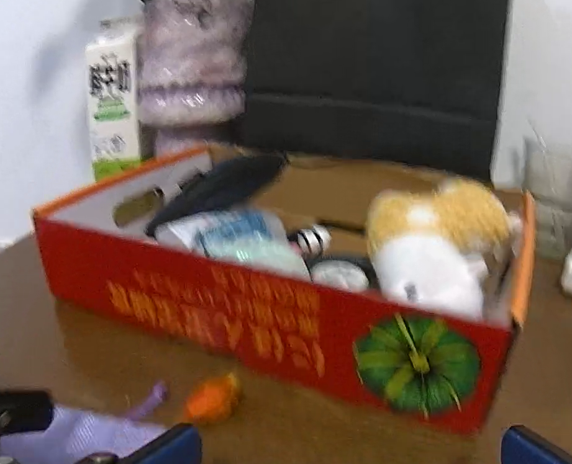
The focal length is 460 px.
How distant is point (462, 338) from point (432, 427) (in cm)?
6.1

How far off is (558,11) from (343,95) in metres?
0.276

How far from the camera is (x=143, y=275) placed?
0.264 metres

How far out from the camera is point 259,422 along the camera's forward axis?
216 millimetres

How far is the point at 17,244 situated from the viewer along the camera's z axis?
1.482 ft

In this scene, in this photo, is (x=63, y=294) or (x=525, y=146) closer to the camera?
(x=63, y=294)

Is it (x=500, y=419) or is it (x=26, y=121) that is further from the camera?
(x=26, y=121)

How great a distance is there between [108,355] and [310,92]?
1.011 ft

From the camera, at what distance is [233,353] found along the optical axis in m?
0.253

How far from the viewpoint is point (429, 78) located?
1.298 ft

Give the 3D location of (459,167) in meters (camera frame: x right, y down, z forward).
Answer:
(0.158, -0.064, 0.406)

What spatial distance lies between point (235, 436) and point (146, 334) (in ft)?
0.365

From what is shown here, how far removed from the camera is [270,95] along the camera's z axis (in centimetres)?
46.1

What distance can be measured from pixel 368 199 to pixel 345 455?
274 millimetres

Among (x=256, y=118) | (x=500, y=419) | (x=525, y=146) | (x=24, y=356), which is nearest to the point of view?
(x=500, y=419)

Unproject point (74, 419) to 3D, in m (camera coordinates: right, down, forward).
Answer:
(-0.113, 0.090, 0.206)

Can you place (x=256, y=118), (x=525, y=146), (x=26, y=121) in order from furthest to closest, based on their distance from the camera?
(x=26, y=121), (x=256, y=118), (x=525, y=146)

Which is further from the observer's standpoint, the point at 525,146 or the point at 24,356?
the point at 525,146

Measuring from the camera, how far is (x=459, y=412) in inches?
7.66

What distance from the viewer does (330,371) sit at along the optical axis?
0.732 feet

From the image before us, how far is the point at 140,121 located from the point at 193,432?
49.4 centimetres

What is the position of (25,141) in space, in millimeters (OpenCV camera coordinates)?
(-486, -188, 754)

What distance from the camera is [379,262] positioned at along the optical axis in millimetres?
294
